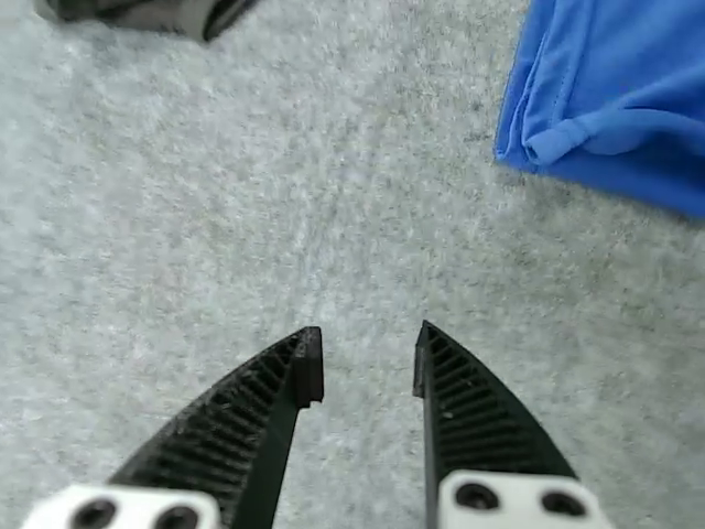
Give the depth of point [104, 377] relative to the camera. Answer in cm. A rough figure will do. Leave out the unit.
24

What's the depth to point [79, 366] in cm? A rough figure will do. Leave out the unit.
24

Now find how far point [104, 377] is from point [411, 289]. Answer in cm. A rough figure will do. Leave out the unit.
15

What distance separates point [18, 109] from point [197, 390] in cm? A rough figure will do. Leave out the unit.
16

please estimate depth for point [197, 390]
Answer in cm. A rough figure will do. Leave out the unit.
24

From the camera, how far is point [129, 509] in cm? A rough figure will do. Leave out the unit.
7

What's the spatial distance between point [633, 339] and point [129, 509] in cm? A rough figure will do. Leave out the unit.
22

